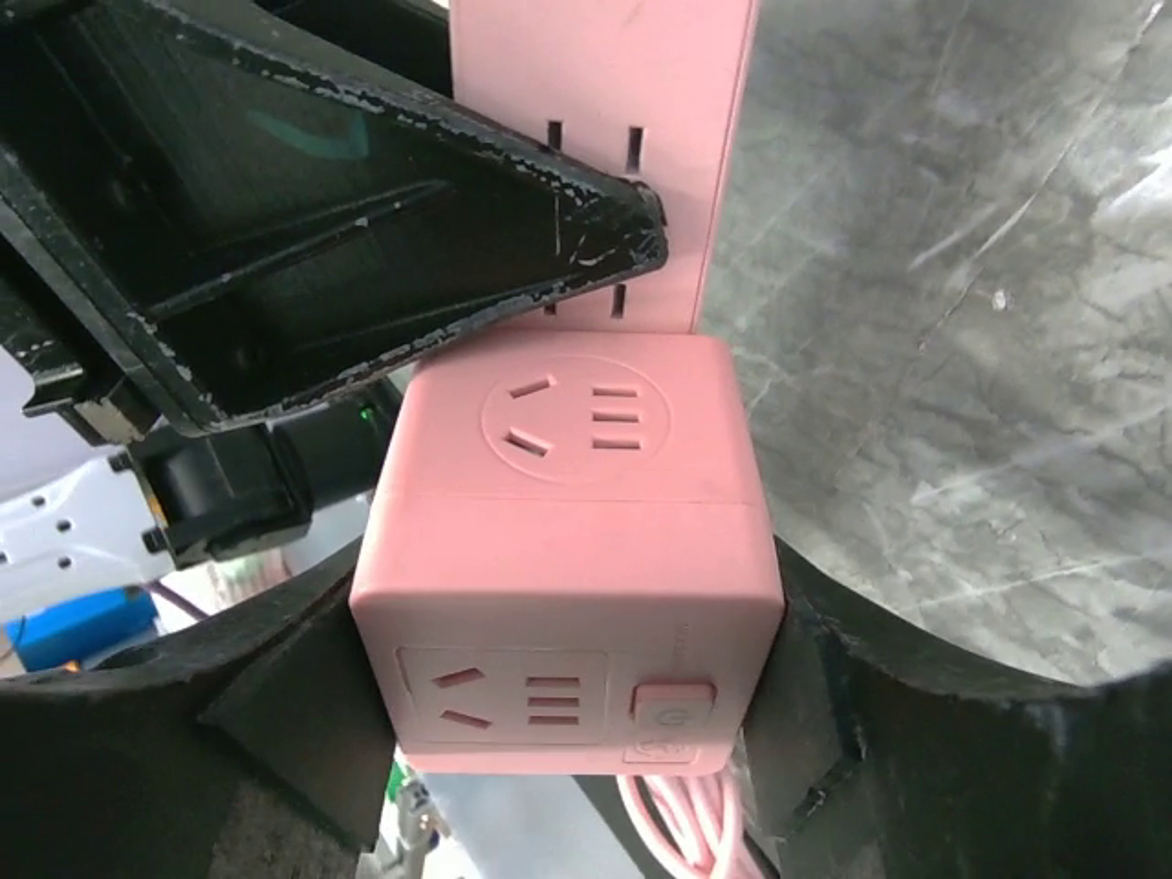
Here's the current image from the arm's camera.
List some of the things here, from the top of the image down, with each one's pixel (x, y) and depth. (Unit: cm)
1. pink power strip: [568, 559]; 9.7 cm
2. pink cable: [704, 819]; 29.1 cm

